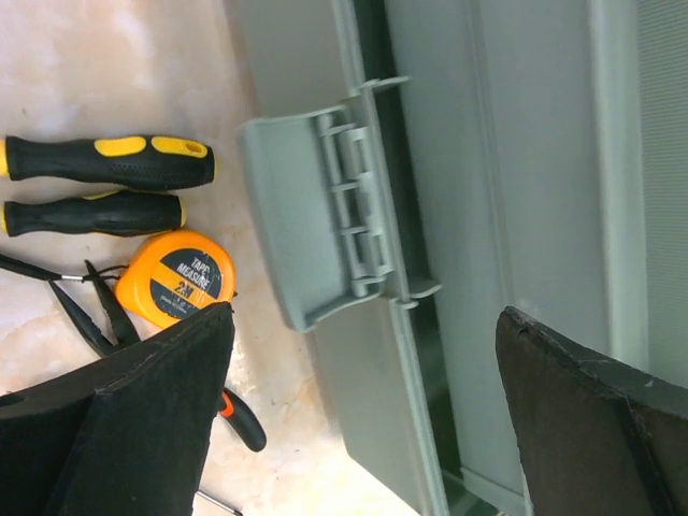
> Camera-to-orange-black pliers at (112, 314) range in m? Number only.
0.259
> Camera-to-orange tape measure at (176, 277) range in m? Number only.
0.262
> Camera-to-spot at pixel (658, 70) range in m? Number only.
0.155
> Camera-to-spot at pixel (377, 213) range in m? Number only.
0.207
> Camera-to-spot at pixel (38, 340) range in m? Number only.
0.246
> Camera-to-spot at pixel (445, 186) range in m? Number only.
0.218
> how far between the orange-black pliers at (112, 314) and the spot at pixel (124, 230)
[m] Number only.
0.048
